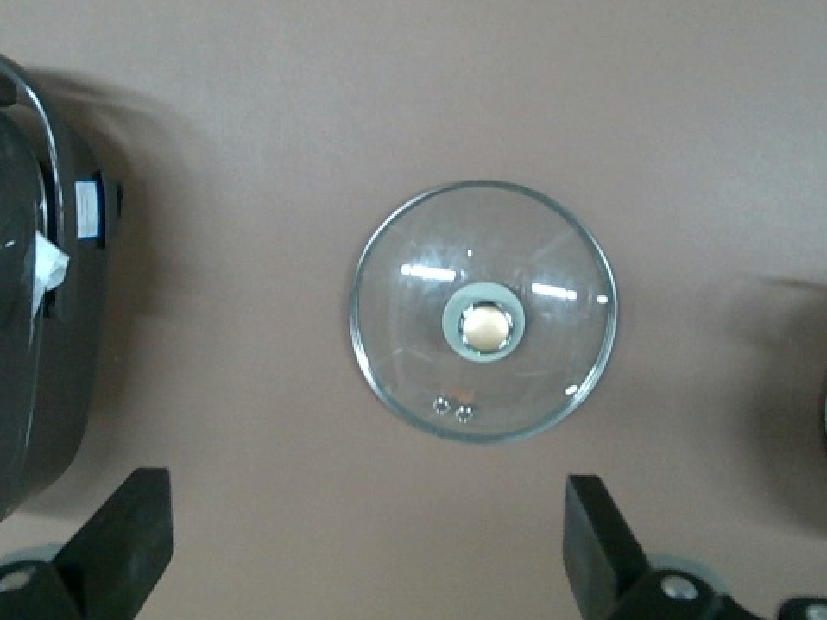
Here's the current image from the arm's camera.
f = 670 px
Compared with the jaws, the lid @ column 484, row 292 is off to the right.
